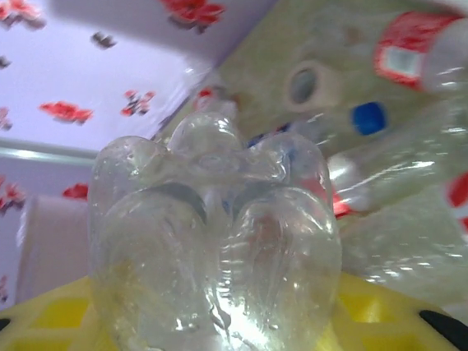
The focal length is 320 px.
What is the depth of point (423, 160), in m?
0.265
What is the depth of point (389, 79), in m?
0.335
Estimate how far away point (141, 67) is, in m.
0.664
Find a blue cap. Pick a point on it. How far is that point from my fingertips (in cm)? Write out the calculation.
Where the fingertips would meet: pixel (213, 279), depth ~ 9.3 cm
Blue cap: pixel (368, 116), depth ~ 30.8 cm
Forward = object depth - fingertip depth = 30.8 - 9.3 = 21.5 cm
Right of the fingertips ~ 15.4 cm
Down from the fingertips ~ -7.3 cm
Straight-line distance = sqrt(forward**2 + right**2 + down**2) = sqrt(21.5**2 + 15.4**2 + (-7.3)**2) = 27.4 cm
